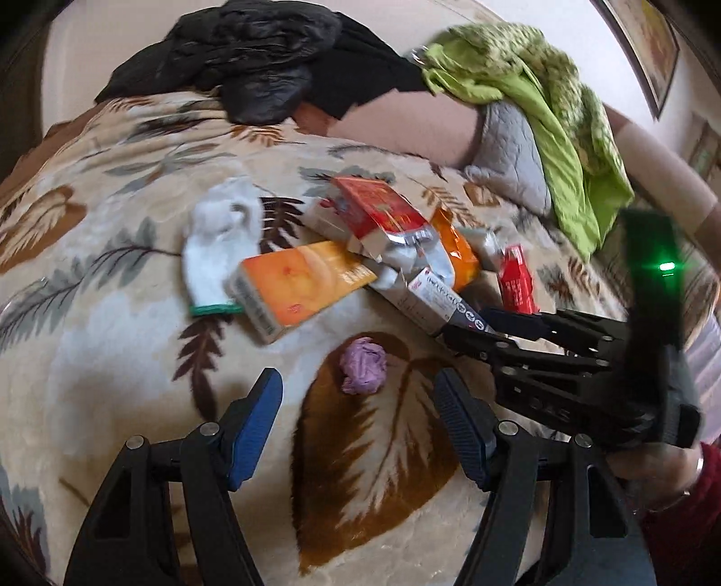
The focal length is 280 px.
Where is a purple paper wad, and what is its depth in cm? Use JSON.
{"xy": [363, 372], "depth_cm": 15.3}
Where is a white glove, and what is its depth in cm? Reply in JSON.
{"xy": [221, 244], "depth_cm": 15.8}
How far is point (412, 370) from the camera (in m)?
0.19
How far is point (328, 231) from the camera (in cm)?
23.8
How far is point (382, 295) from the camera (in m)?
0.23
